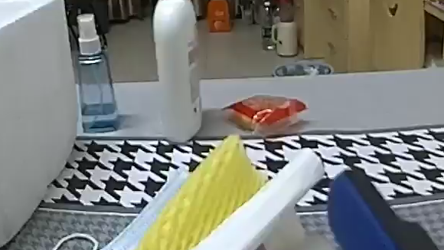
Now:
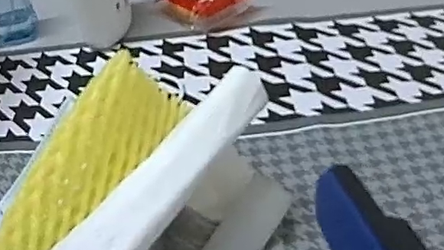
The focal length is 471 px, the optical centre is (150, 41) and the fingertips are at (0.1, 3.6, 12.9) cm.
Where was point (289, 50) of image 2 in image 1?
[330, 154]
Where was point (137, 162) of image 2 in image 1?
[233, 211]
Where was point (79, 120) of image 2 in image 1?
[202, 178]
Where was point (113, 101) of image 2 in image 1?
[226, 167]
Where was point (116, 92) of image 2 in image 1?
[229, 161]
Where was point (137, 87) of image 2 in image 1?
[241, 160]
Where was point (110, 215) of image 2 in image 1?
[215, 242]
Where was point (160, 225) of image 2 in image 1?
out of view
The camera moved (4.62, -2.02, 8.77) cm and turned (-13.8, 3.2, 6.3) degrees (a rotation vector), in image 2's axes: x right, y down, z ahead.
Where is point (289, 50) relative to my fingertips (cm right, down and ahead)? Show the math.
In image 1: (330, 154)
Lens distortion: too large to triangulate
Estimated depth ~ 34.8 cm
Right of the camera ~ 10.6 cm
Down from the camera ~ 0.7 cm
From the fingertips = (right, down, depth) - fingertips = (10.6, 0.7, 34.8) - (0.1, 3.6, 12.9) = (10.5, -2.9, 21.9) cm
Between the fingers? no
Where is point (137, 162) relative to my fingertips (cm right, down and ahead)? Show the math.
In image 1: (233, 211)
Lens distortion: too large to triangulate
Estimated depth ~ 19.2 cm
Right of the camera = (x - centre x) * depth / focal length = (137 - 150) * 19.2 / 471 = -0.5 cm
Down from the camera = (y - centre y) * depth / focal length = (162 - 41) * 19.2 / 471 = 4.9 cm
From the fingertips = (right, down, depth) - fingertips = (-0.5, 4.9, 19.2) - (0.1, 3.6, 12.9) = (-0.6, 1.3, 6.3) cm
Between the fingers? no
